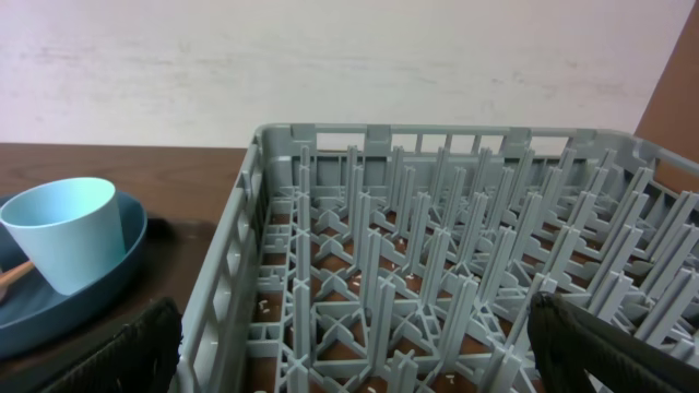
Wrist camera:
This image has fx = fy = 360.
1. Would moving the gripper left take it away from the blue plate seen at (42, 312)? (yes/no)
No.
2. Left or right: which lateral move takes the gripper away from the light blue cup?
right
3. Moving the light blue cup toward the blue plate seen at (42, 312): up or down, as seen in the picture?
down
